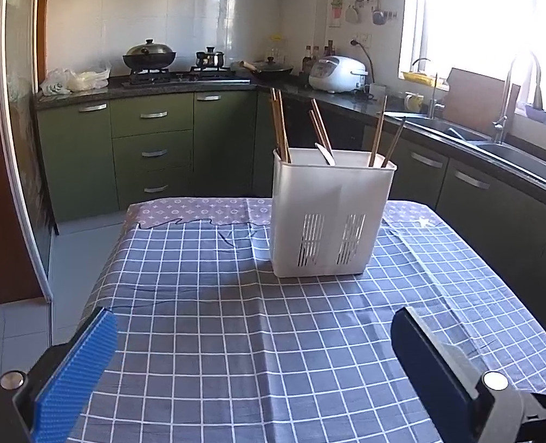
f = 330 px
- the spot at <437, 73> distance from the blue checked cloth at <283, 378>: 1603 mm.
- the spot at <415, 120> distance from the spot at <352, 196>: 1170 mm.
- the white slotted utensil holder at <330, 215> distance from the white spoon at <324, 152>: 75 mm.
